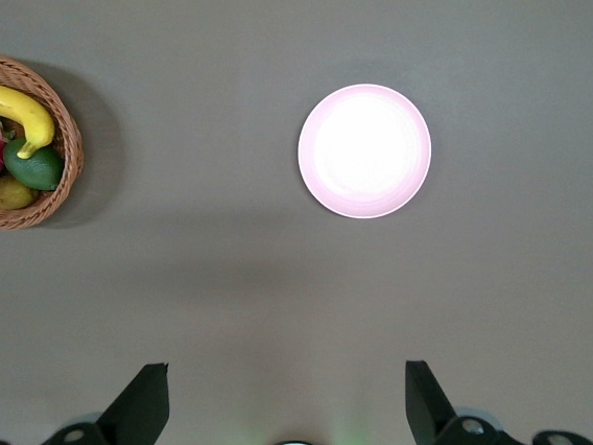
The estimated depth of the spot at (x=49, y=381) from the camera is 0.72 metres.
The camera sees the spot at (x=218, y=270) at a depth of 0.67 metres.
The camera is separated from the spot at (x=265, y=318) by 0.68 metres.
